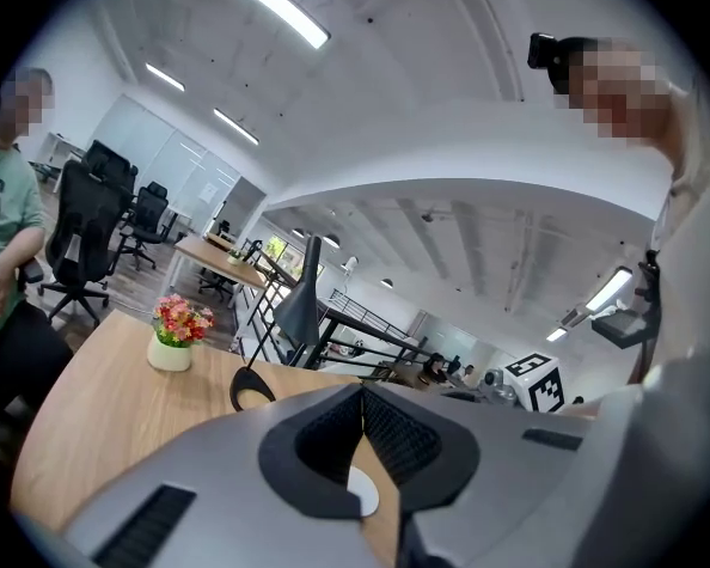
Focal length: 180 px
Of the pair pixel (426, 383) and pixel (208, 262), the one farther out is pixel (426, 383).
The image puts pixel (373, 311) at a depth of 684 cm.
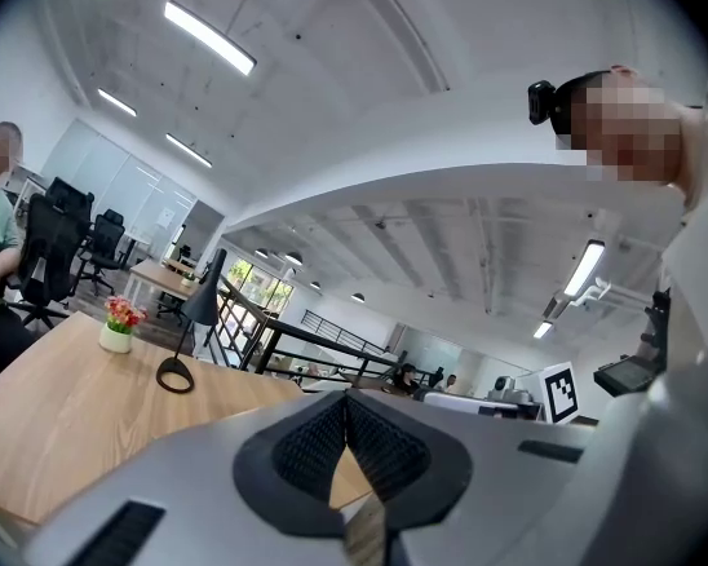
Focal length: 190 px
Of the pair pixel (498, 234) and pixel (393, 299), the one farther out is pixel (393, 299).
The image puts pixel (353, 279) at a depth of 692 cm.
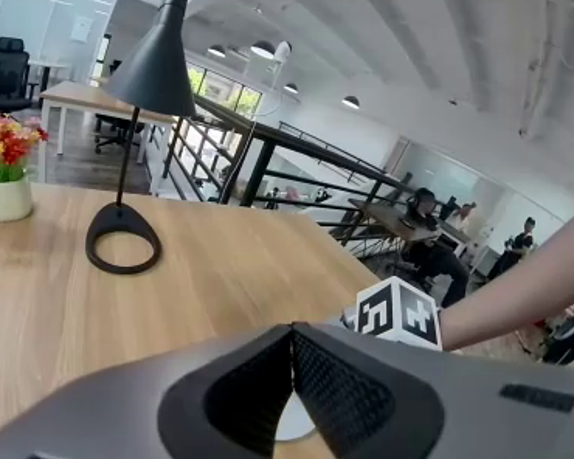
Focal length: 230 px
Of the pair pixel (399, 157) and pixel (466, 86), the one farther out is pixel (399, 157).
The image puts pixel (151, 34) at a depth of 25 cm.
